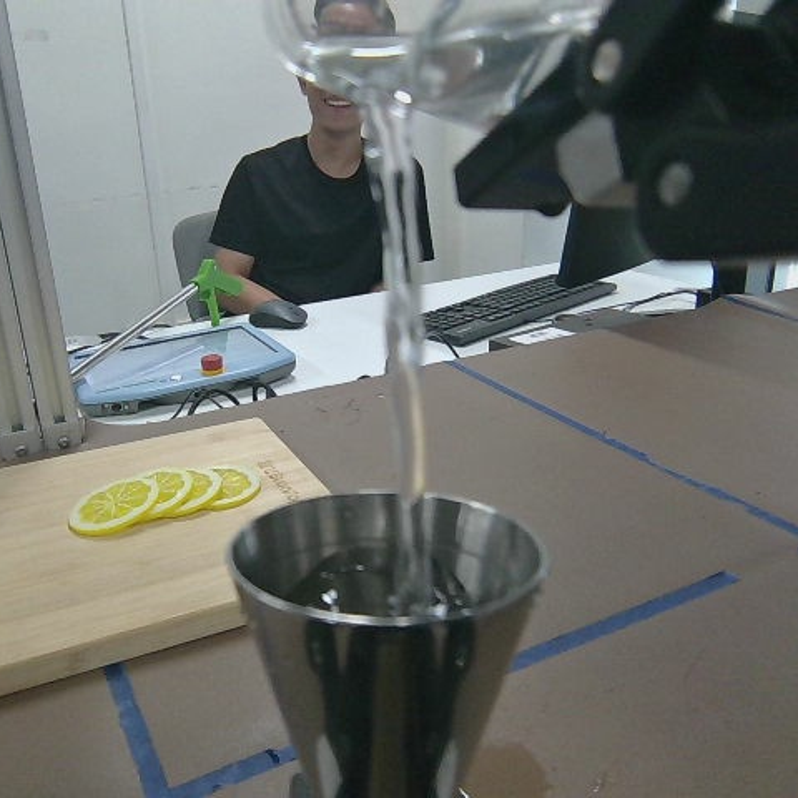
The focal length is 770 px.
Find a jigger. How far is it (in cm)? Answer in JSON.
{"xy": [383, 694], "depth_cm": 10.2}
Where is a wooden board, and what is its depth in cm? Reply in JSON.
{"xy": [37, 602], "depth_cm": 41.1}
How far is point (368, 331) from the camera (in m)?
1.272
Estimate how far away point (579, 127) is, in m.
0.104
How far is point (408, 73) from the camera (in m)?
0.110
